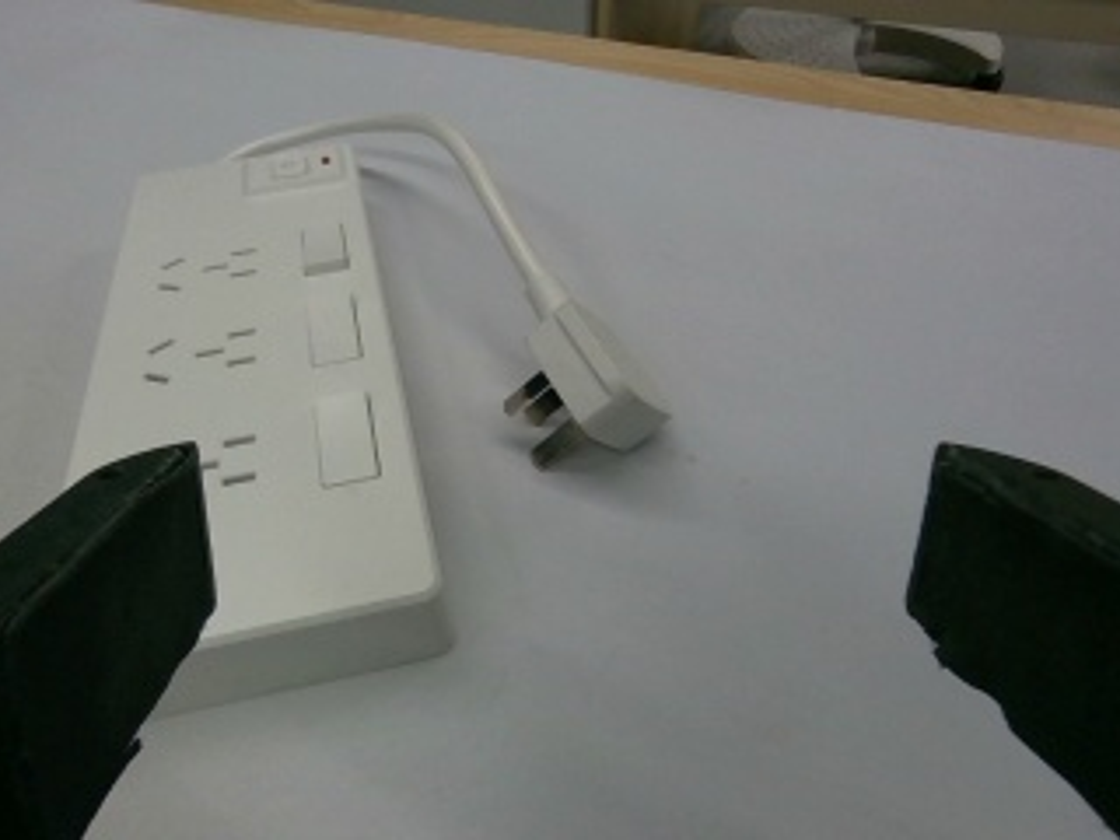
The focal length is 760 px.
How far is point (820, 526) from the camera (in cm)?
19.1
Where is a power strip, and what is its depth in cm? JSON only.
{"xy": [246, 362], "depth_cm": 21.2}
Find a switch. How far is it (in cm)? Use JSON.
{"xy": [344, 411], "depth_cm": 19.5}
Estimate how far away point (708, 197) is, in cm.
30.5
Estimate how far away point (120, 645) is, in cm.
7.3
